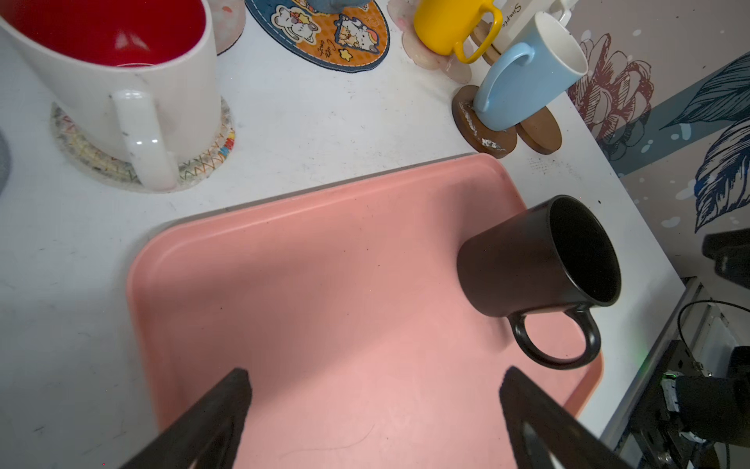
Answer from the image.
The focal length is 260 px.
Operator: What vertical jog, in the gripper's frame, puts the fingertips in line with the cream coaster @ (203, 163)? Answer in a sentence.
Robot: The TCP, moving up or down in gripper coordinates to center on the cream coaster @ (203, 163), needs to go 1.6 inches up.
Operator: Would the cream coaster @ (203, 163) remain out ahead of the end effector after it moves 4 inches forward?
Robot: Yes.
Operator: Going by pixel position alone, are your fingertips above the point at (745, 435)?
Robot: Yes.
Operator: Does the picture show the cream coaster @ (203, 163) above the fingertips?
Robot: Yes.
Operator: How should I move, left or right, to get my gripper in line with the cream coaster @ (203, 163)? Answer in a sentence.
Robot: The side of the gripper that the cream coaster @ (203, 163) is on is the left.
